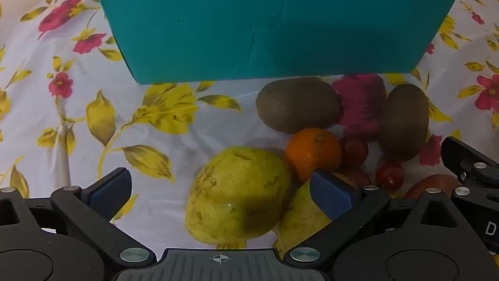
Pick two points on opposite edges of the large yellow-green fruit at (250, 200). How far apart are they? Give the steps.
Real size ≈ 5.8 cm
Endpoints: (192, 184), (284, 209)
Size in pixels = √((284 − 192)² + (209 − 184)²) = 95 px
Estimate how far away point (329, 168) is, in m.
0.186
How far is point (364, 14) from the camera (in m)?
0.190
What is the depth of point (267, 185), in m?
0.158
